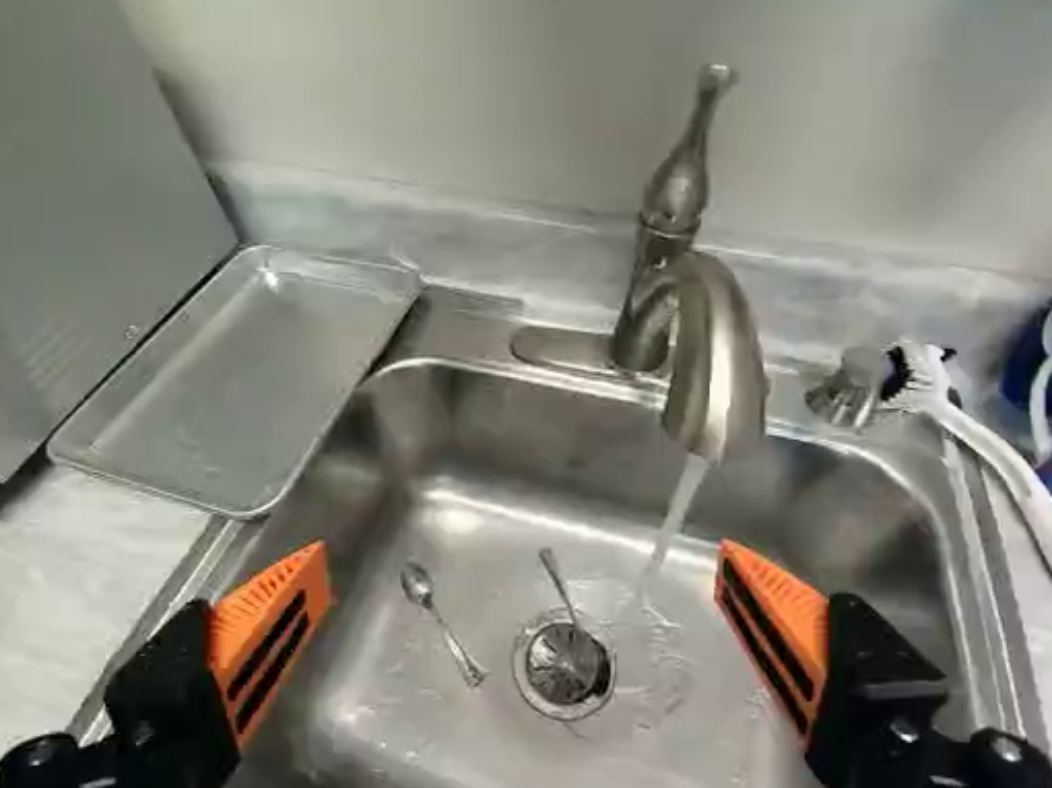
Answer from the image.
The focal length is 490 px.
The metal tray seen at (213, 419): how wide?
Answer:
Close to 32.4 cm.
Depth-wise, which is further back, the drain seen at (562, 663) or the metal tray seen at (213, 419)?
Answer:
The drain is further away.
